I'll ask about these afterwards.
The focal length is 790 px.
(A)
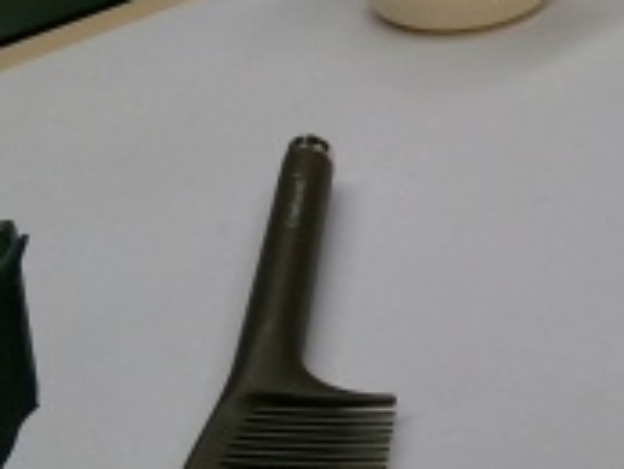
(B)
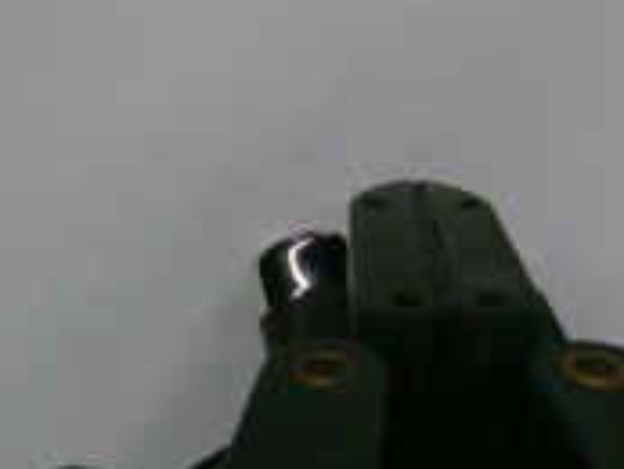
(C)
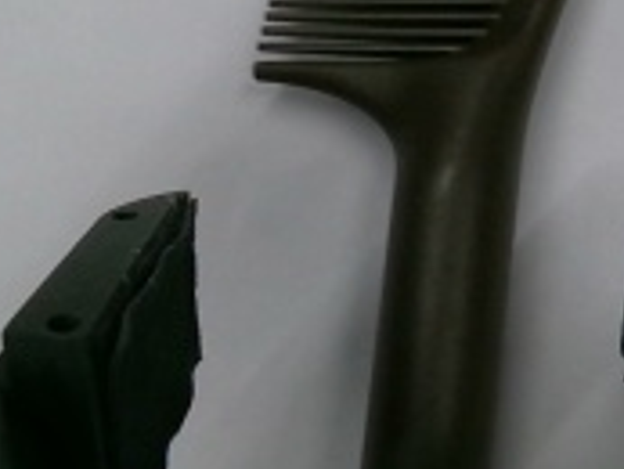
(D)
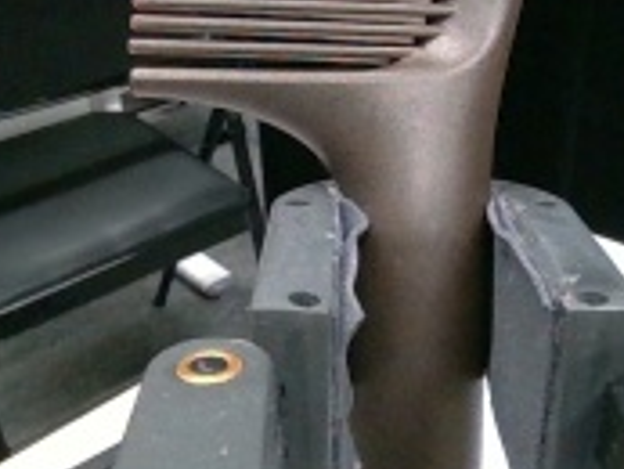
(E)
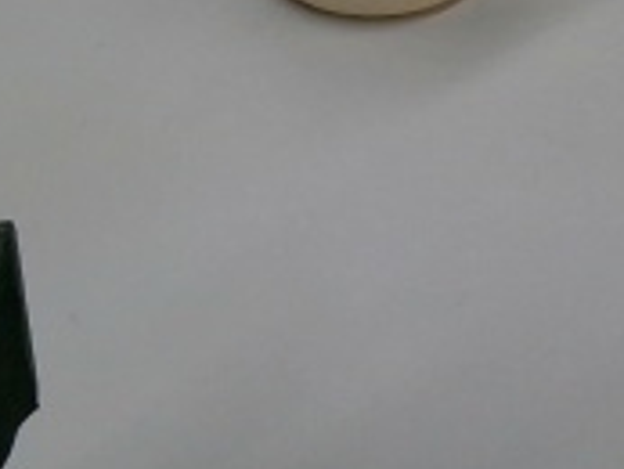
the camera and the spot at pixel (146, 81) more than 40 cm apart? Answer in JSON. {"estimate": false}
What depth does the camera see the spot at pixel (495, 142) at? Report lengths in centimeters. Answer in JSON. {"estimate_cm": 26.6}
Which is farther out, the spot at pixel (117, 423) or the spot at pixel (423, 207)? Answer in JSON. {"estimate": "spot at pixel (423, 207)"}
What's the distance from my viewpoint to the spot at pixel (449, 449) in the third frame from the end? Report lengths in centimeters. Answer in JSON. {"estimate_cm": 11.0}
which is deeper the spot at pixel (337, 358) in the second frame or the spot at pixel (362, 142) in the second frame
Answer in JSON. {"estimate": "spot at pixel (362, 142) in the second frame"}
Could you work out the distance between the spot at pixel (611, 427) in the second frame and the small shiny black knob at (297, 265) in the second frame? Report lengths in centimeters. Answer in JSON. {"estimate_cm": 5.9}
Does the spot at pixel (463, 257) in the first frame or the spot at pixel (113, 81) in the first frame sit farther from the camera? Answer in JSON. {"estimate": "spot at pixel (113, 81) in the first frame"}
